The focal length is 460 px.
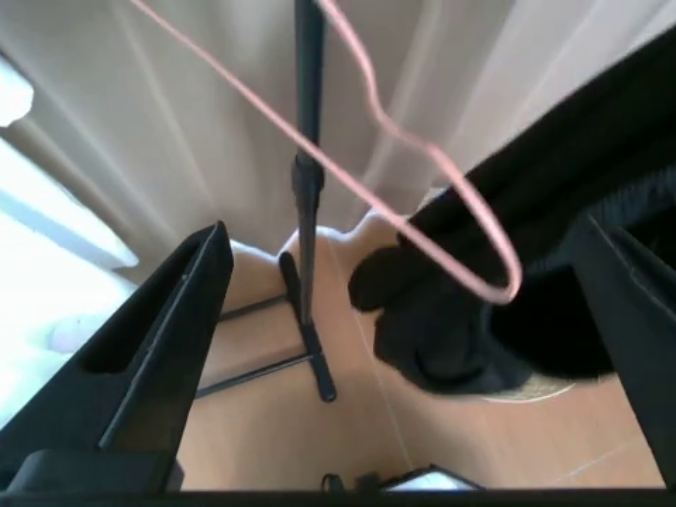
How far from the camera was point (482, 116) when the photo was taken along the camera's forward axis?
913 millimetres

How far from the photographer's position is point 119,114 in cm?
59.6

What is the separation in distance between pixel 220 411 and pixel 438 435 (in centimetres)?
54.5

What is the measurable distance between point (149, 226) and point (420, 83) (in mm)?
528

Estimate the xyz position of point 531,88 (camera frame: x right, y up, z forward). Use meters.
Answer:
(0.380, 0.326, 0.883)

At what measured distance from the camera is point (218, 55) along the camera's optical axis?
56.3 centimetres

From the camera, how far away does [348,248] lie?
1.337 metres

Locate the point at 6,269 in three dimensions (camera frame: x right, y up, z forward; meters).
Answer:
(-0.401, -0.020, 0.583)

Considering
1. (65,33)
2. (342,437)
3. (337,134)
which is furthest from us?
(342,437)

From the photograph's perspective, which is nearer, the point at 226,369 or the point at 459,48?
the point at 459,48

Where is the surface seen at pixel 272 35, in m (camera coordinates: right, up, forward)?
(-0.080, 0.267, 0.571)

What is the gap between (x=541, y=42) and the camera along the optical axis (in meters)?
0.746

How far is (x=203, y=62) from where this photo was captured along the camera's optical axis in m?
0.574

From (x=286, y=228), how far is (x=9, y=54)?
75.3 centimetres

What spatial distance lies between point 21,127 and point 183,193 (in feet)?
1.097

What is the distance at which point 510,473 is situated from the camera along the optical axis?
1.125 meters

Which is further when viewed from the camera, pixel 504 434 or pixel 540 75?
pixel 504 434

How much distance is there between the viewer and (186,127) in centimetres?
71.5

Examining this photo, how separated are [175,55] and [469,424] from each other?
1052 mm

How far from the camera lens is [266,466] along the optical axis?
110.4 cm

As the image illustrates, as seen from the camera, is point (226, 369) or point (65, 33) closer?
point (65, 33)

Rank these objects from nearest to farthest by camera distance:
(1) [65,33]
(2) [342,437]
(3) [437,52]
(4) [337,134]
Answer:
(1) [65,33]
(3) [437,52]
(4) [337,134]
(2) [342,437]

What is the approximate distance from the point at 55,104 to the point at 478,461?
1.128m
